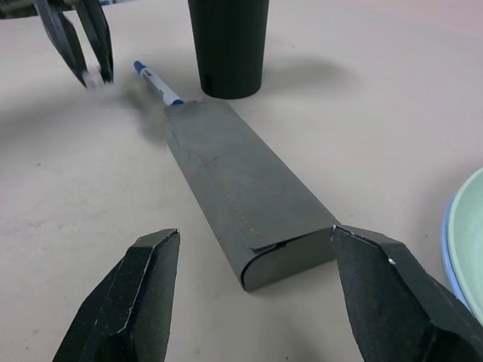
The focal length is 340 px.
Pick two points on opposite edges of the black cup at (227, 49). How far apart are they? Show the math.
Physical span ~ 5.7 cm
Opposite edges: (196, 49), (264, 49)
Span in the image = 264 - 196 = 68 px
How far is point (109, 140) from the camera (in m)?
0.260
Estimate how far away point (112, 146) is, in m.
0.254
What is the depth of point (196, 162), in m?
0.191
